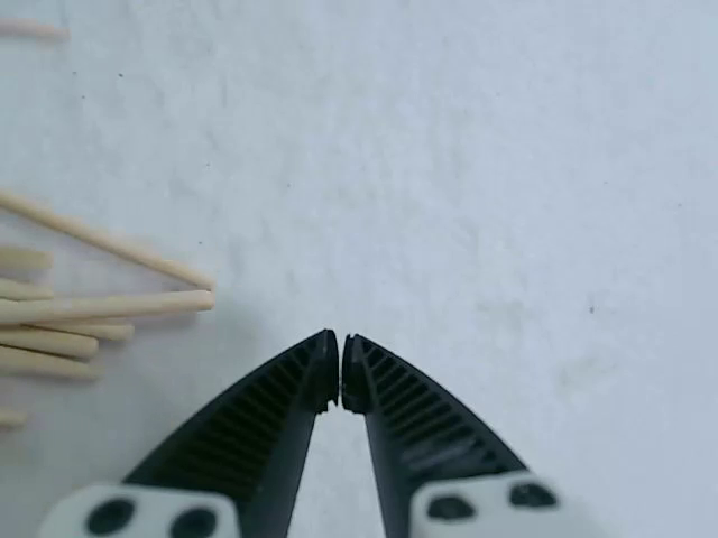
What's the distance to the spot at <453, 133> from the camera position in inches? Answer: ~8.3 inches.
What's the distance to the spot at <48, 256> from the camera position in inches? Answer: ~5.6 inches.
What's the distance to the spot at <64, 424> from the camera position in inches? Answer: ~5.5 inches.
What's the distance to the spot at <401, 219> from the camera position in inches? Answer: ~7.6 inches.
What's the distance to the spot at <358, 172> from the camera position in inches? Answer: ~7.4 inches.
